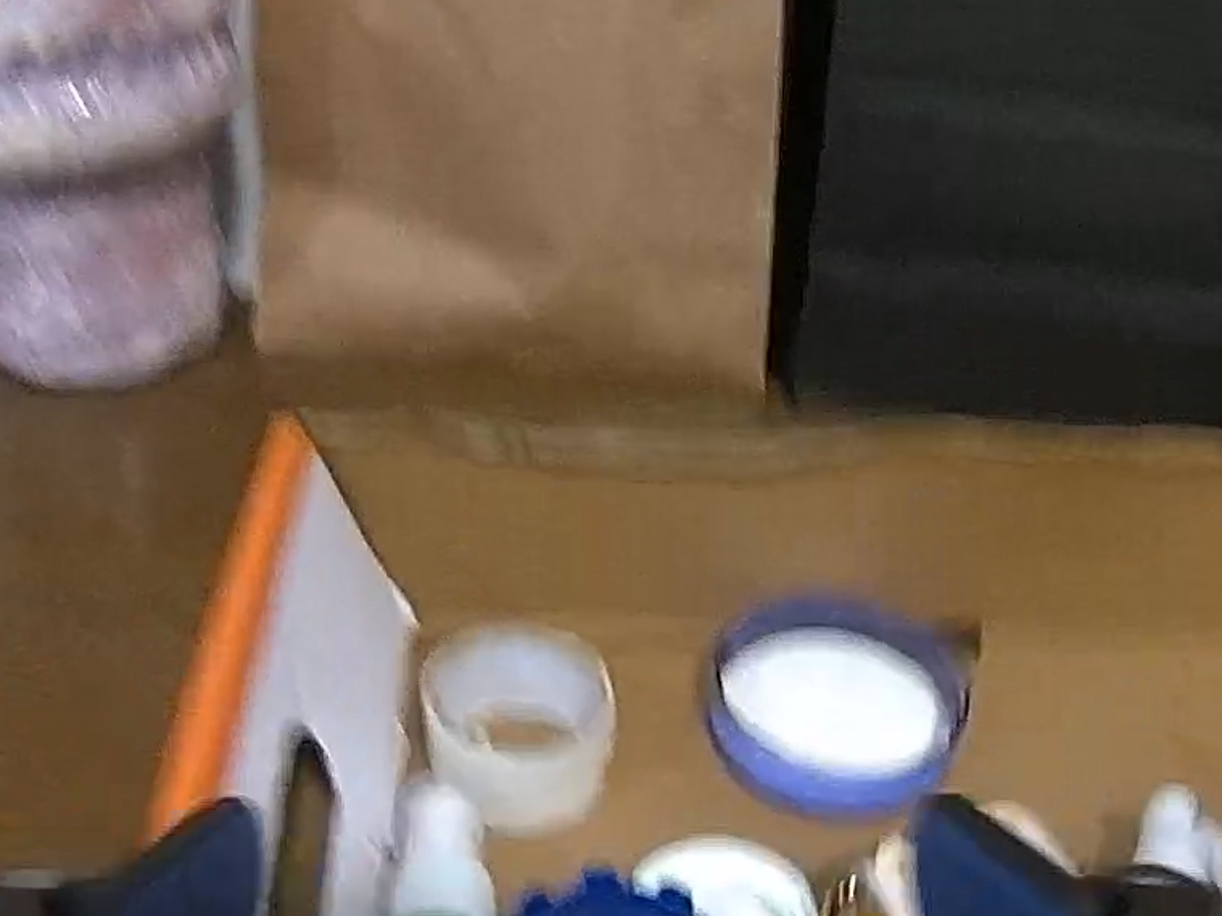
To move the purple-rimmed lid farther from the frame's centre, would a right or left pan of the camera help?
left

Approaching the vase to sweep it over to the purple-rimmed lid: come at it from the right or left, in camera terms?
left

